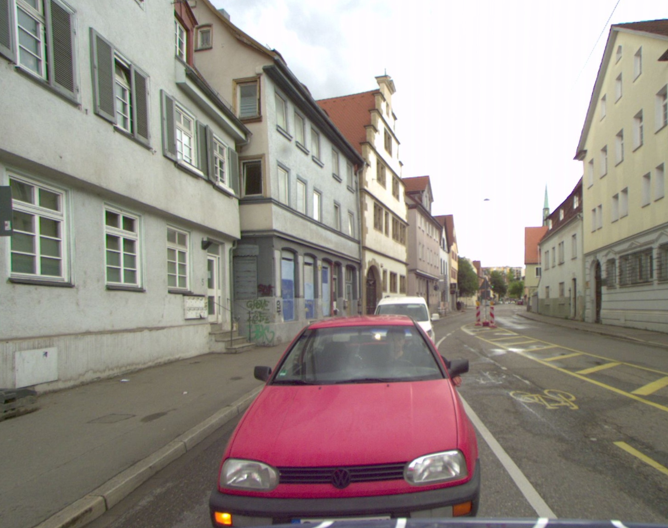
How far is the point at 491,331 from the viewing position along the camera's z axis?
2085cm

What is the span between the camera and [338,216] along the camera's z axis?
2177 centimetres

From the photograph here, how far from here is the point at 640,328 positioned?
55.6ft

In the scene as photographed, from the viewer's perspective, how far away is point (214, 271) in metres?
13.8

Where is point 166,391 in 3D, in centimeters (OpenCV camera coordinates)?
(-296, 236, 805)

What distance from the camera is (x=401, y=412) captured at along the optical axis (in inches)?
112

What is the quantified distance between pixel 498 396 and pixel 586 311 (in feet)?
73.3

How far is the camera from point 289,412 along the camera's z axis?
3.03m

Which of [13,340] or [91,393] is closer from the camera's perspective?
[13,340]

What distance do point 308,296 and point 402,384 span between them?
13.8m

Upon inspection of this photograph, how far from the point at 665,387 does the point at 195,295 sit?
37.0 feet

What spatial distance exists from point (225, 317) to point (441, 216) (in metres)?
43.6

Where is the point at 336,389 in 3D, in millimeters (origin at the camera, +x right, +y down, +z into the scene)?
(54, 1314, 4298)

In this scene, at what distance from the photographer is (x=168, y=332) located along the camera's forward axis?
10687 mm

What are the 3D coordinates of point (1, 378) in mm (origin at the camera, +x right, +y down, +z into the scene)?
(-4568, 1658, 6614)

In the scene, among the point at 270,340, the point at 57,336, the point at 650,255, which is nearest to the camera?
the point at 57,336

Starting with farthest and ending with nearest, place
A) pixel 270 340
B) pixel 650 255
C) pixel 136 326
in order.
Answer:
pixel 650 255 → pixel 270 340 → pixel 136 326

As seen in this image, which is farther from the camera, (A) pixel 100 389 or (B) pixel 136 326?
(B) pixel 136 326

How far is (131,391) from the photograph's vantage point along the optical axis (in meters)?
8.15

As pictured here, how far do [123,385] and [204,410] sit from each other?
312cm

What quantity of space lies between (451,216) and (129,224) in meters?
56.6

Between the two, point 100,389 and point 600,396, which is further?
point 100,389

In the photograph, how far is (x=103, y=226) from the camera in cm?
939
